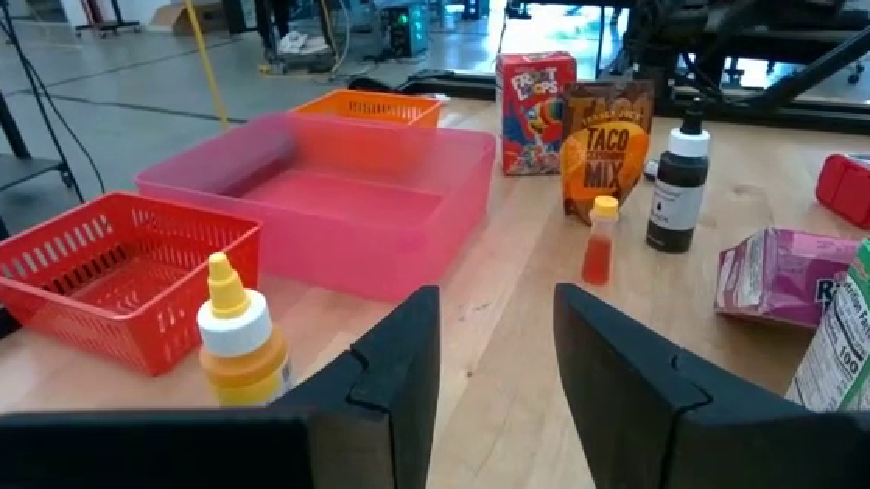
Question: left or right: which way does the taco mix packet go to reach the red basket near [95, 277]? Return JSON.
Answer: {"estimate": "left"}

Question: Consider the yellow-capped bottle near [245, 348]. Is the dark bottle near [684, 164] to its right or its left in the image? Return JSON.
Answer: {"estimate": "right"}

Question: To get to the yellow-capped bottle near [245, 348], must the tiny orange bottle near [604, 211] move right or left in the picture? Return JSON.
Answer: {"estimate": "left"}

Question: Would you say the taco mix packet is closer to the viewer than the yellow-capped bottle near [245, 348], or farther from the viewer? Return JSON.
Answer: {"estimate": "farther"}

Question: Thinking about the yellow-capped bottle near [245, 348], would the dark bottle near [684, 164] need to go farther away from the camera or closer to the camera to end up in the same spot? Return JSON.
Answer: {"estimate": "closer"}

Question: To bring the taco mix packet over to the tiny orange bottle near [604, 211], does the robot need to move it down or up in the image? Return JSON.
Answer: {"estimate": "down"}

